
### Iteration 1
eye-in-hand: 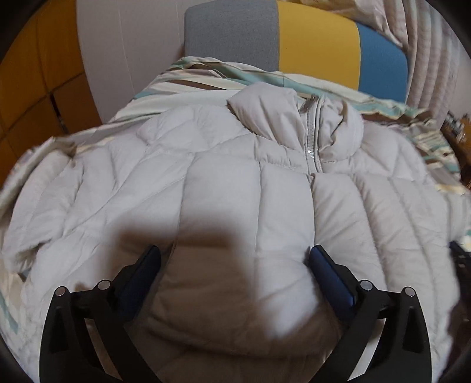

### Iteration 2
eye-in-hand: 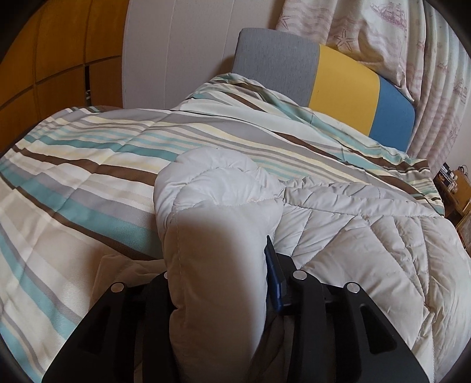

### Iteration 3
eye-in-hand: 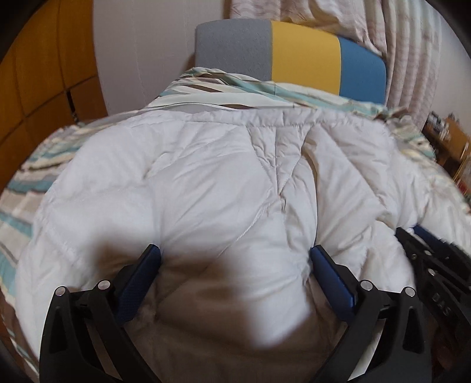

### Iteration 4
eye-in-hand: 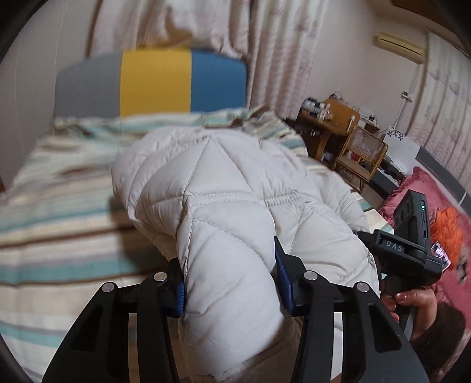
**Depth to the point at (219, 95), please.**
Its depth is about 37.7 in.

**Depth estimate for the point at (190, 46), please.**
The depth is 29.8 in.

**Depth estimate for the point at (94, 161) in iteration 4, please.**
Close to 15.3 in.

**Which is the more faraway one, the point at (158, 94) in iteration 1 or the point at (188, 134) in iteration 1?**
The point at (158, 94) in iteration 1, I'd say.

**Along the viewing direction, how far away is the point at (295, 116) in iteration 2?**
Roughly 26.4 in from the viewpoint.

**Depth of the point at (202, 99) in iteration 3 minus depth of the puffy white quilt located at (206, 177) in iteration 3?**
Looks like 12.9 in.

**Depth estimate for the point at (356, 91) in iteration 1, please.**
About 22.5 in from the camera.

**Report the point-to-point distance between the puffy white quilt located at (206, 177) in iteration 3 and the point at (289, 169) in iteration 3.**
approx 2.4 in

